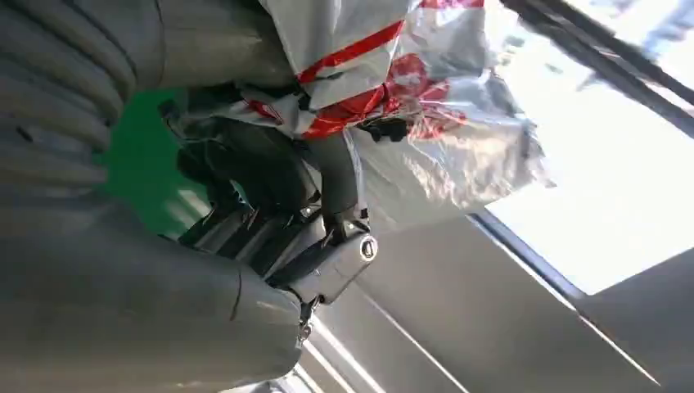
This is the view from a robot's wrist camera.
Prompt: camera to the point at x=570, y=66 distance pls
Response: 191.8 centimeters

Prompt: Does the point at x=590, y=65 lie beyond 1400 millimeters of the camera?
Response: yes

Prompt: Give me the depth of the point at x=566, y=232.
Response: 203.9 centimeters

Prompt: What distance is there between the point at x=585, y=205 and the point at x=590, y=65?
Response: 77.1 centimeters

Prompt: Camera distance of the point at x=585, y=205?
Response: 200.6 centimeters

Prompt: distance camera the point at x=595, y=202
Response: 198.7 centimeters

